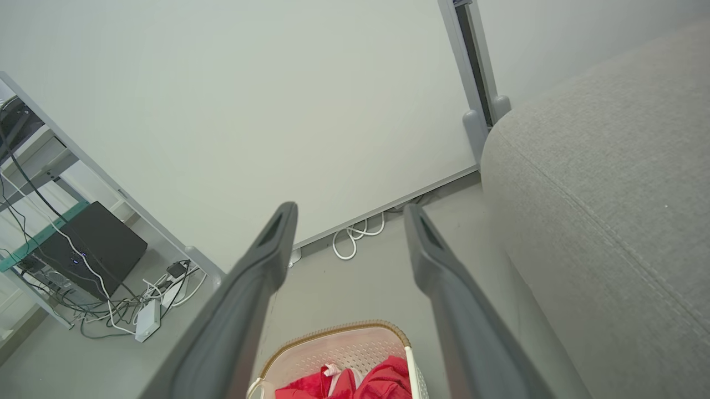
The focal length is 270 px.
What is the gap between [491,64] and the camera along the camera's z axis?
2.070ft

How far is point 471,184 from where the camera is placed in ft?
2.749

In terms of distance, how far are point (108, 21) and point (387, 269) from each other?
0.866 meters

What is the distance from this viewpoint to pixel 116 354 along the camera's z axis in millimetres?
1074

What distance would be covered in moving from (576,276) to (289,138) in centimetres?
63.9

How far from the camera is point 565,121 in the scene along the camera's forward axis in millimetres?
311

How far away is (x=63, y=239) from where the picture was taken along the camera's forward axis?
1.394 meters

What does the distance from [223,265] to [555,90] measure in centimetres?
101.7

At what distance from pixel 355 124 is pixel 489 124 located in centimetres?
36.3

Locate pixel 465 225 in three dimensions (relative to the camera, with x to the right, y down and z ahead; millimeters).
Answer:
(306, 76, 730)

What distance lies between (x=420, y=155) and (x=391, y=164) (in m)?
0.083

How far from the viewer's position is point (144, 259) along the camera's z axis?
6.118ft

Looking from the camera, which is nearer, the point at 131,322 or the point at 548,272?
the point at 548,272

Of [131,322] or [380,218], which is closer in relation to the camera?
[380,218]

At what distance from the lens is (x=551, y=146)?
0.993ft

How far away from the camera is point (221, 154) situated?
0.726 meters

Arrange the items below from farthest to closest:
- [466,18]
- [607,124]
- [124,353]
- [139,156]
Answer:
[124,353] → [139,156] → [466,18] → [607,124]

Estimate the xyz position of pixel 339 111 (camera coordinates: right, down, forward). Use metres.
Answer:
(-0.031, -0.215, 0.677)

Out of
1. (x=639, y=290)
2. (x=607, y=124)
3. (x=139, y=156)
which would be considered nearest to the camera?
(x=639, y=290)

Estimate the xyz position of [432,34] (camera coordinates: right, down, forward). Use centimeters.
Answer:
(18.0, -36.2, 59.2)

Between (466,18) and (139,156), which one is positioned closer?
(466,18)

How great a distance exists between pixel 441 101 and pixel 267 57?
1.396 feet

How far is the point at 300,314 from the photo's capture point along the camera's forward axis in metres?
0.769
